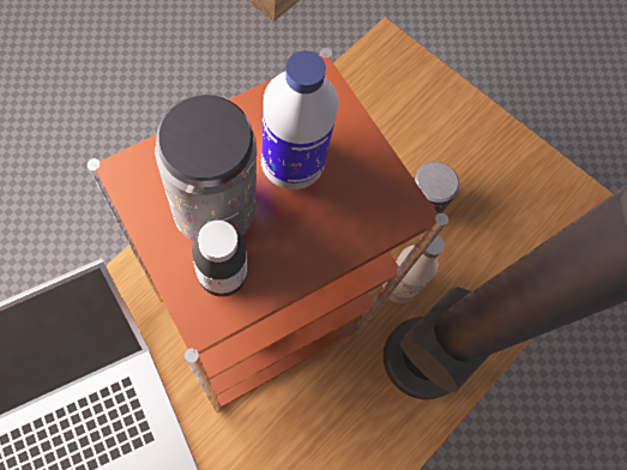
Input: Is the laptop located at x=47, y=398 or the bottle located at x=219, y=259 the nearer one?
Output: The bottle
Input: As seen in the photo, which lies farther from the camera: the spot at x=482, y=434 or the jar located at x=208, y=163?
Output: The spot at x=482, y=434
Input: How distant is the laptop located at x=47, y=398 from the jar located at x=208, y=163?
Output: 753 millimetres
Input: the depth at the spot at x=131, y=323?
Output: 1055 millimetres
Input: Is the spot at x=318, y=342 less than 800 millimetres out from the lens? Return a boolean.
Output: False
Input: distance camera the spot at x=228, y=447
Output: 1083 millimetres
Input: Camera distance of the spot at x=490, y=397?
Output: 1868 millimetres
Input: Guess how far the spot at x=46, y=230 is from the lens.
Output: 1903 millimetres
